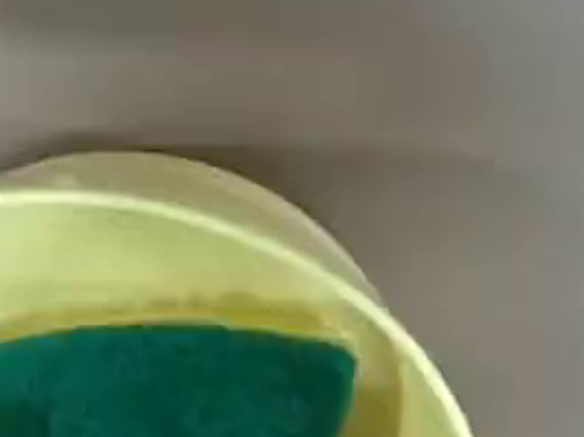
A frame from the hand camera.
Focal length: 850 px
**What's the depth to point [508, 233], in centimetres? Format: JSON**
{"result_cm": 15.6}

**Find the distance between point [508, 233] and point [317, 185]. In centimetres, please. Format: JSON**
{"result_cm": 3.6}

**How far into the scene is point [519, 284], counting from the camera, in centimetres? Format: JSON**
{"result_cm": 16.0}

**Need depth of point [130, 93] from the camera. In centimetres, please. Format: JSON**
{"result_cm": 14.6}

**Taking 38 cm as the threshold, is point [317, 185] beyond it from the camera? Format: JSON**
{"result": false}

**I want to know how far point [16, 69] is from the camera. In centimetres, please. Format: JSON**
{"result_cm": 14.4}

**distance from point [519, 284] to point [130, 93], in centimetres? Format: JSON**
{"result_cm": 7.8}

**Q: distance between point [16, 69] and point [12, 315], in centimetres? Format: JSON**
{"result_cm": 4.6}

